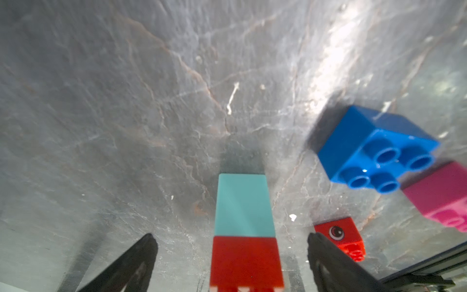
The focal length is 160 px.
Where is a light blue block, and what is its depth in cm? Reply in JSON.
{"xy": [244, 212], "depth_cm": 8.9}
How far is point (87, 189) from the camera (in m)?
0.125
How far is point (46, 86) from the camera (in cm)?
7.6
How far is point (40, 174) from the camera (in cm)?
11.6
